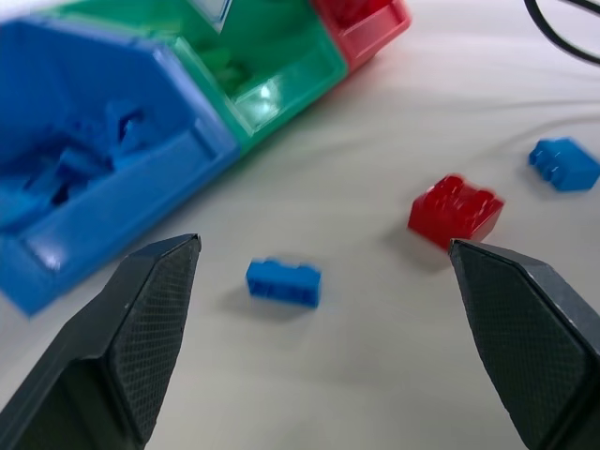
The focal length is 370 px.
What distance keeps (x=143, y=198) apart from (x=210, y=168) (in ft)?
0.129

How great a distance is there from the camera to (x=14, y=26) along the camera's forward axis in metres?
0.218

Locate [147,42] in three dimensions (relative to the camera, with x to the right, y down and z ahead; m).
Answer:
(-0.083, -0.100, 0.199)

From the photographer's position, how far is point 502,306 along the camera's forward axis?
77 millimetres

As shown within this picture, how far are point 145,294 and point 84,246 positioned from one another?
0.112 metres

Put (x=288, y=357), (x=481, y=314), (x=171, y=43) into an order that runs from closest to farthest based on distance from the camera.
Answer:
(x=481, y=314) < (x=288, y=357) < (x=171, y=43)

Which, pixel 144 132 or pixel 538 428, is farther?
pixel 144 132

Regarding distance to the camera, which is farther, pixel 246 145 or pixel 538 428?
pixel 246 145

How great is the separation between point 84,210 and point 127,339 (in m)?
0.124

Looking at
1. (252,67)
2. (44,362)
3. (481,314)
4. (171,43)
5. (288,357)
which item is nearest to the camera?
(44,362)

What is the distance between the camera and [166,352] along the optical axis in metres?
0.076

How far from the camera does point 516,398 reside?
7.2 centimetres

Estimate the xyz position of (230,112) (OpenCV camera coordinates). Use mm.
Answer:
(-40, -66, 212)

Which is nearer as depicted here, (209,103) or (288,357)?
(288,357)

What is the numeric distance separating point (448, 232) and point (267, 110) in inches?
5.28

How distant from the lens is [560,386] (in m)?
0.061

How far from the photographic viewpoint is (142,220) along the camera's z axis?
0.578ft

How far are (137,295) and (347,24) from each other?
1.057 ft

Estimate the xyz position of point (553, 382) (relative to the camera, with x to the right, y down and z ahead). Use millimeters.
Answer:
(44, 27, 63)

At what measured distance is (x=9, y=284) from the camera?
0.141m

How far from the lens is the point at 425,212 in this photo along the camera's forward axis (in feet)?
0.618

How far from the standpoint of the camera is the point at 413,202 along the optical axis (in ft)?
0.632

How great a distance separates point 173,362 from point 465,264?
74 mm
